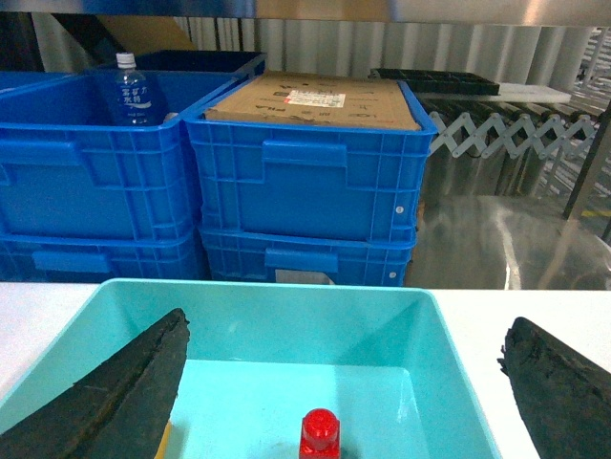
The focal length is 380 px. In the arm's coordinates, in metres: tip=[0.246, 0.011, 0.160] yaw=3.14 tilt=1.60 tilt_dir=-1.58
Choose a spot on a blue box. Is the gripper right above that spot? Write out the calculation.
Blue box: at (444, 330)
Where the gripper would land: below the picture
Gap right in the picture ≈ 0.100 m
Gap up in the picture ≈ 0.164 m
Picture right, in the arm's axes = (cos(yaw), sin(yaw)) = (cos(3.14), sin(3.14)) = (-1.000, 0.002)
Picture up, in the arm's axes = (-sin(yaw), cos(yaw)) = (-0.002, -1.000)
Move = gap right * picture right + gap up * picture up = 0.100 * (-1.000, 0.002) + 0.164 * (-0.002, -1.000) = (-0.100, -0.164) m
Goal = tip + move = (0.246, 0.011) + (-0.100, -0.164) = (0.146, -0.153) m
Length of the move = sqrt((-0.100)^2 + (-0.164)^2) = 0.192 m
Lined up (within 0.02 m)? 0.192 >= 0.02, so no
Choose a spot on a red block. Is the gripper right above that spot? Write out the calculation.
Red block: at (320, 435)
Where the gripper would land: below the picture
Gap right in the picture ≈ -0.002 m
Gap up in the picture ≈ 0.096 m
Picture right, in the arm's axes = (cos(yaw), sin(yaw)) = (cos(3.14), sin(3.14)) = (-1.000, 0.002)
Picture up, in the arm's axes = (-sin(yaw), cos(yaw)) = (-0.002, -1.000)
Move = gap right * picture right + gap up * picture up = -0.002 * (-1.000, 0.002) + 0.096 * (-0.002, -1.000) = (0.002, -0.096) m
Goal = tip + move = (0.246, 0.011) + (0.002, -0.096) = (0.248, -0.085) m
Length of the move = sqrt(0.002^2 + (-0.096)^2) = 0.096 m
Lined up (within 0.02 m)? 0.096 >= 0.02, so no
